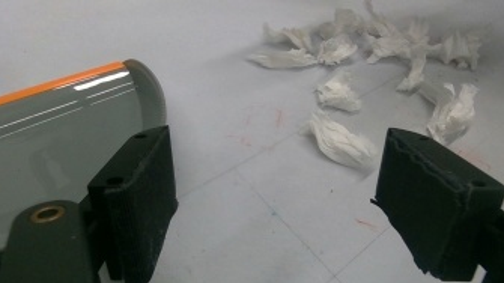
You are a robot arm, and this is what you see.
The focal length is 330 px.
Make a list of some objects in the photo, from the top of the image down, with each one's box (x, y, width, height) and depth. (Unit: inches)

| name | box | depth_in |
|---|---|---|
| crumpled white tissue | [364, 0, 35, 38] | 13.3 |
| crumpled white tissue | [317, 9, 49, 30] | 13.9 |
| crumpled white tissue | [405, 18, 24, 27] | 13.9 |
| crumpled white tissue | [263, 23, 50, 28] | 12.7 |
| crumpled white tissue | [433, 29, 54, 42] | 12.4 |
| crumpled white tissue | [366, 33, 45, 30] | 12.9 |
| crumpled white tissue | [317, 35, 41, 30] | 11.8 |
| crumpled white tissue | [396, 44, 31, 48] | 12.9 |
| crumpled white tissue | [248, 50, 69, 19] | 11.3 |
| crumpled white tissue | [316, 69, 45, 42] | 10.5 |
| crumpled white tissue | [420, 81, 58, 64] | 10.3 |
| crumpled white tissue | [310, 110, 68, 60] | 9.0 |

